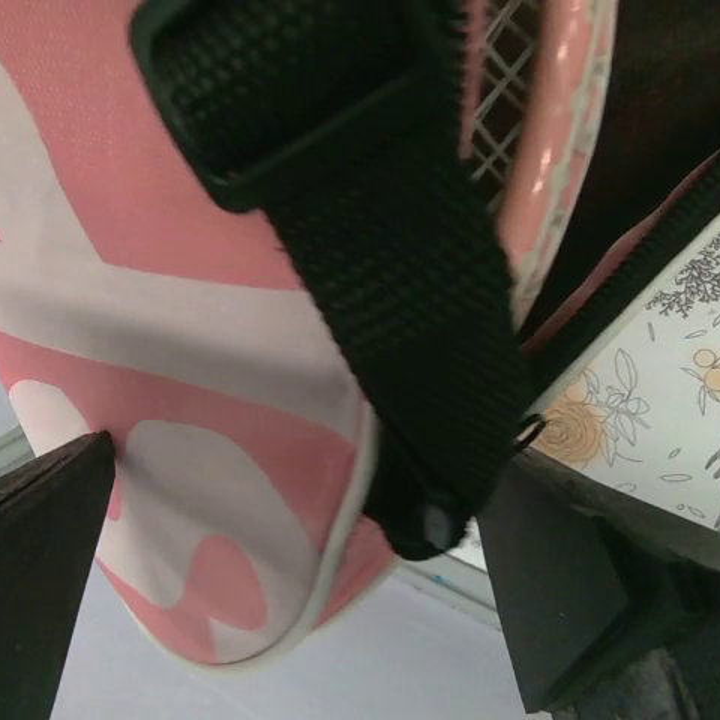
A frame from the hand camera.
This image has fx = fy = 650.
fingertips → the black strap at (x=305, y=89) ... 9.6 cm
